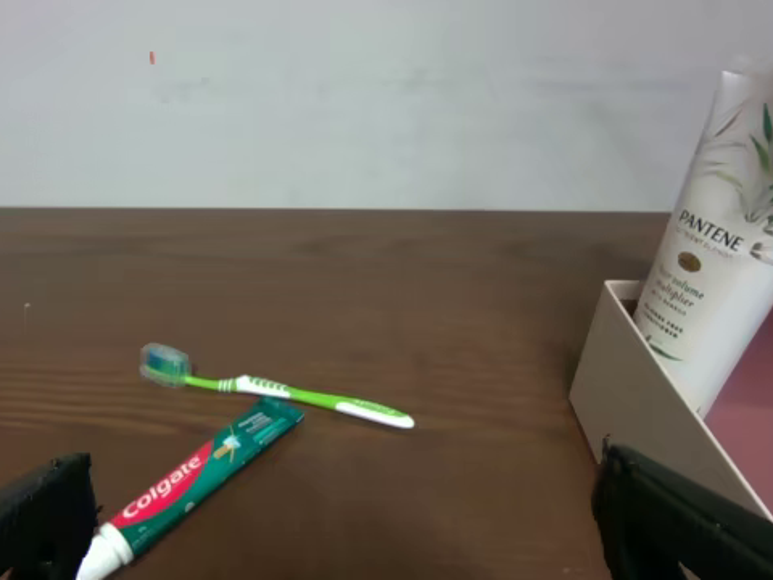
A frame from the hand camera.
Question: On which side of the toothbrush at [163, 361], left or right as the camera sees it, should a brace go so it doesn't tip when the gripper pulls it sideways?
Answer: Right

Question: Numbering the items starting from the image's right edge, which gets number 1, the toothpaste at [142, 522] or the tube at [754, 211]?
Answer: The tube

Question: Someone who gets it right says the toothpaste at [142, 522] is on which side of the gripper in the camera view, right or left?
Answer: Left

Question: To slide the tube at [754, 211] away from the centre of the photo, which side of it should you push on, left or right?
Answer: Left

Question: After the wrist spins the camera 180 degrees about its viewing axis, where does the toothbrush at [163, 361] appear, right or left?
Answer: Right

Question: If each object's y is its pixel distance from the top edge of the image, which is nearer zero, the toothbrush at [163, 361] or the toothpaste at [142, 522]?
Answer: The toothbrush

